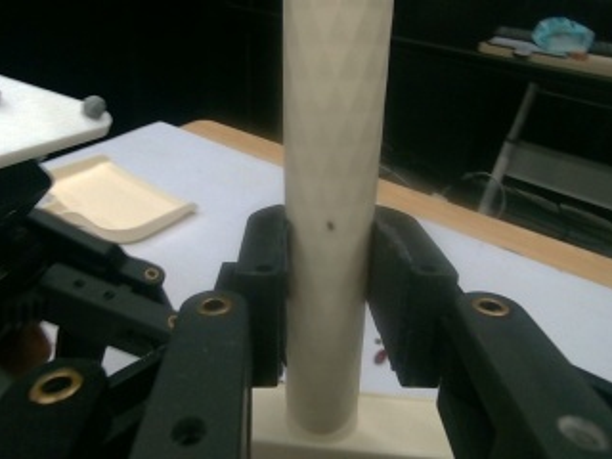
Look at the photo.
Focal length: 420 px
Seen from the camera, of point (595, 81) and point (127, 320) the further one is point (595, 81).
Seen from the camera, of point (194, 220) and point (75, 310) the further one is point (194, 220).
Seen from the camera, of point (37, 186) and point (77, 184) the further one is point (77, 184).
